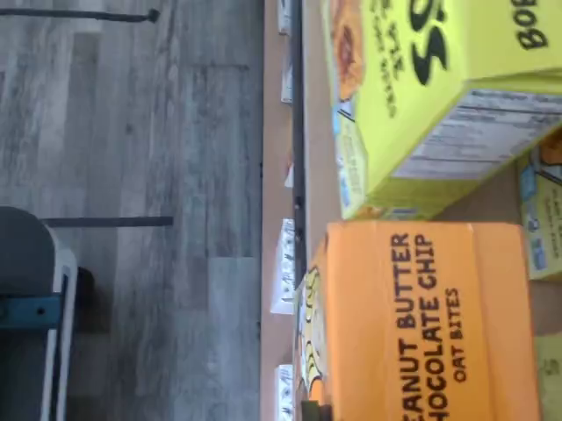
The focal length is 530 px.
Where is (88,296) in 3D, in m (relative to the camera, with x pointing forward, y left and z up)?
(0.916, 0.345, -0.131)

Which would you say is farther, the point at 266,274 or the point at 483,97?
the point at 266,274

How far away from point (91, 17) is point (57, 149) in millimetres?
312

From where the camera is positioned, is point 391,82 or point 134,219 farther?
point 134,219

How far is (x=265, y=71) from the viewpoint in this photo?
41.82 inches

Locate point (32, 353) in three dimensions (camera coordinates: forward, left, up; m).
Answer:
(0.644, 0.308, -0.160)

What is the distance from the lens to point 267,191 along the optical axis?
98.3 cm

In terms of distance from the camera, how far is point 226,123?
109.5cm

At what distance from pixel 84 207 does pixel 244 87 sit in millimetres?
407

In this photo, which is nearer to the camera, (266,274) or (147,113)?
(266,274)

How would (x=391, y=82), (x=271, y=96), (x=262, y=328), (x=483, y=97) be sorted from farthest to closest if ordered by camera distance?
(x=271, y=96) > (x=262, y=328) > (x=391, y=82) > (x=483, y=97)

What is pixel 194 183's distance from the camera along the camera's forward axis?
1050 millimetres

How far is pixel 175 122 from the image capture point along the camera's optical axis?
108.7 cm

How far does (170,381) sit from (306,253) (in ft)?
2.373

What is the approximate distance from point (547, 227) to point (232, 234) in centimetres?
78.4

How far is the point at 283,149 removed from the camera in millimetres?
1011

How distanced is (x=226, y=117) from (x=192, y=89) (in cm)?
9.5

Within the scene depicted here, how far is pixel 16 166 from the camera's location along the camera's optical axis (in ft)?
3.404

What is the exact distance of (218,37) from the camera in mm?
1155

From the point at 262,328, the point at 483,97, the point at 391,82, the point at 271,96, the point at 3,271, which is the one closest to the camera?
the point at 483,97

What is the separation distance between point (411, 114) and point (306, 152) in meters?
0.120

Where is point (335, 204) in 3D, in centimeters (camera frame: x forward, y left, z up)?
(30.1, -2.7, 0.9)

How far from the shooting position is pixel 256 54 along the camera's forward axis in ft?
3.770
